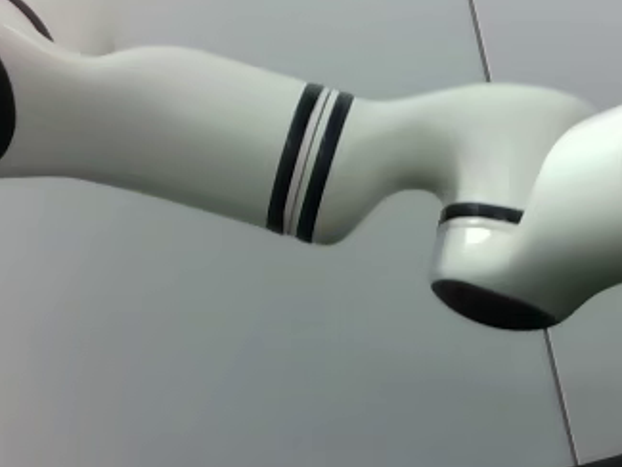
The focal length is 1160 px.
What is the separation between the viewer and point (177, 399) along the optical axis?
0.757 m

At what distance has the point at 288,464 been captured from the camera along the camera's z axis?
0.759 meters

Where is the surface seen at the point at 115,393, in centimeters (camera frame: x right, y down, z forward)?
(-12.6, 10.4, 75.9)

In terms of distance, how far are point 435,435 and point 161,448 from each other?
17.9cm

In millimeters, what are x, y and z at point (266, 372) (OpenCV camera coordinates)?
(-29, 90, 754)

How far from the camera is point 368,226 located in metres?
0.745

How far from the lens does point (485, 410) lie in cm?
75.4

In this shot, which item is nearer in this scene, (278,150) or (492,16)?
(278,150)

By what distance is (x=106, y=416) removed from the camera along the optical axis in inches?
29.91

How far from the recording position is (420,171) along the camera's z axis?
0.405 meters

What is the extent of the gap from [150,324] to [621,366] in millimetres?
309

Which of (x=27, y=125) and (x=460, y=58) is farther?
(x=460, y=58)

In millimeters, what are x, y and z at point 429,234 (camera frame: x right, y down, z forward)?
(76, 0, 744)

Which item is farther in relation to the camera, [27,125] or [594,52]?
[594,52]

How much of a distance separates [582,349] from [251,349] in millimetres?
217

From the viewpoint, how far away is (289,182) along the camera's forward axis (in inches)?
15.96

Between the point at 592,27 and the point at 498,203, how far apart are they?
0.386 meters

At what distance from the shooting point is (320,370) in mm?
754

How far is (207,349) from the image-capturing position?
75.4cm

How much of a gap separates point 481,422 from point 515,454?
1.28 inches

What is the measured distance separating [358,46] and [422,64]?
41mm
